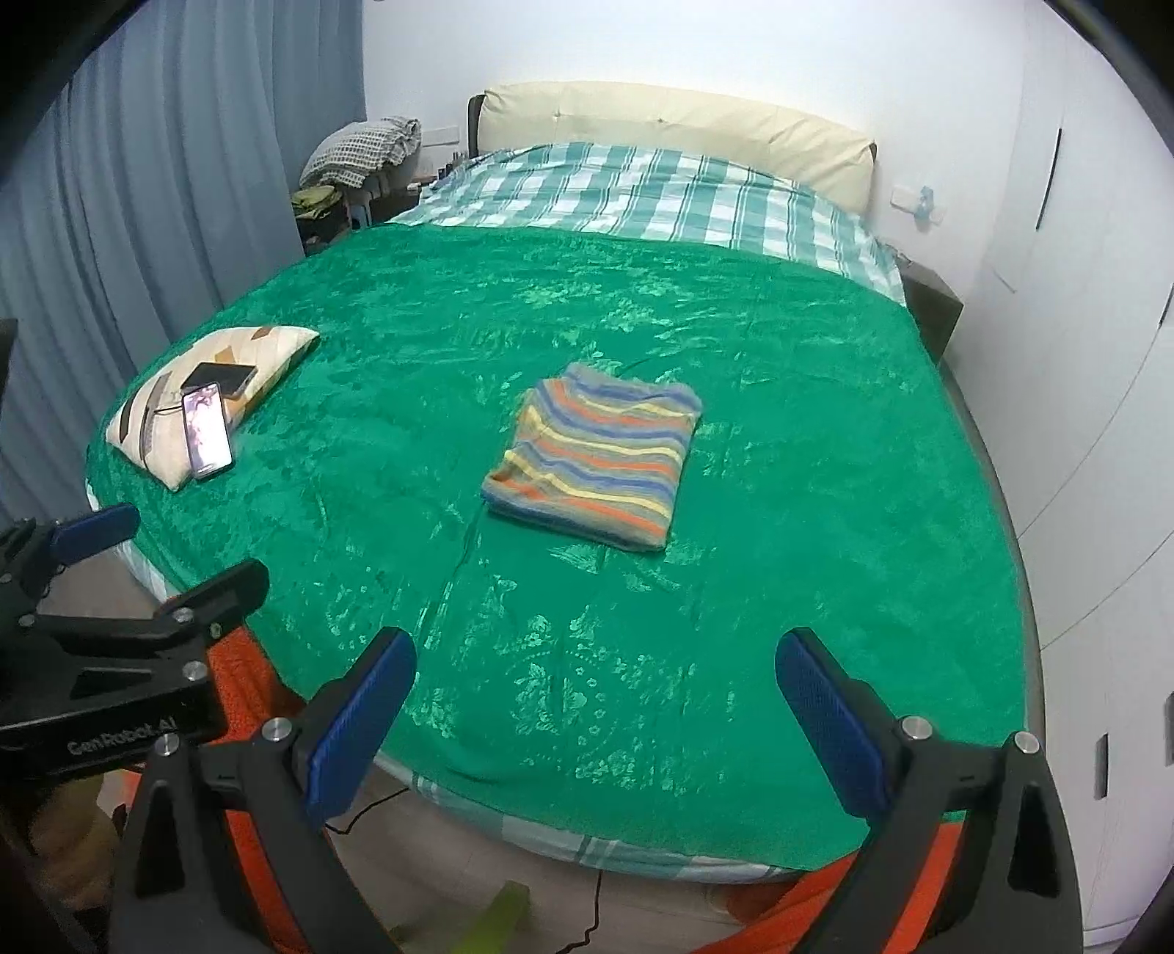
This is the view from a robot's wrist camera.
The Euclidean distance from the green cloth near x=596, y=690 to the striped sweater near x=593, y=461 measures 26.7 cm.
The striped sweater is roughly 20.7 cm across.
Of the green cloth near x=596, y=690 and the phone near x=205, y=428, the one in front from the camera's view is the green cloth.
